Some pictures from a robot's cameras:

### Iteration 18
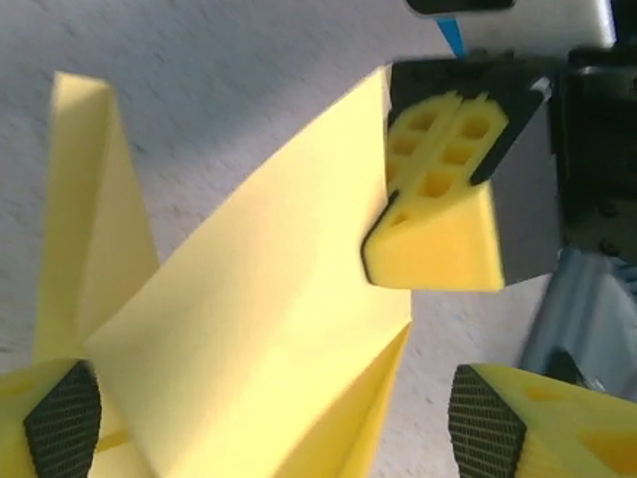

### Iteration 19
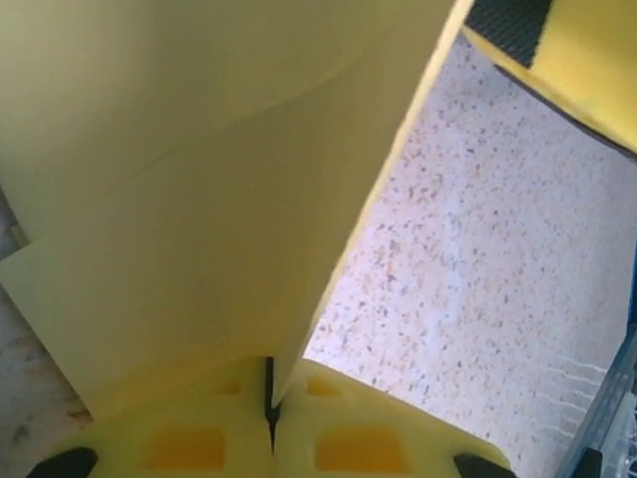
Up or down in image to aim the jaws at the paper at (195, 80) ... Up
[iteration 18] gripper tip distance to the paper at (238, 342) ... 0.03 m
